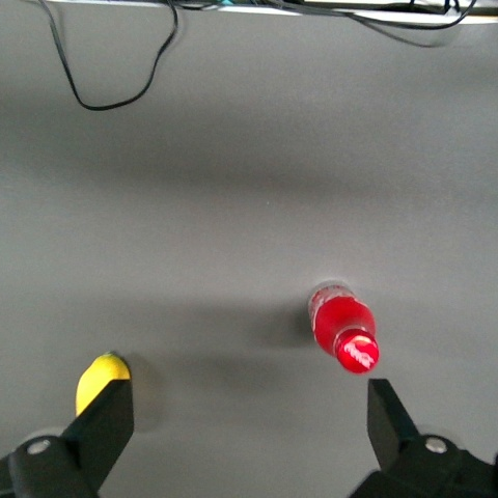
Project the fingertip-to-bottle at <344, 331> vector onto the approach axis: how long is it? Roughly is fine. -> The bottle at <344, 331>: 109 mm.
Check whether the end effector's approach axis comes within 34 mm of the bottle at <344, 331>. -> No
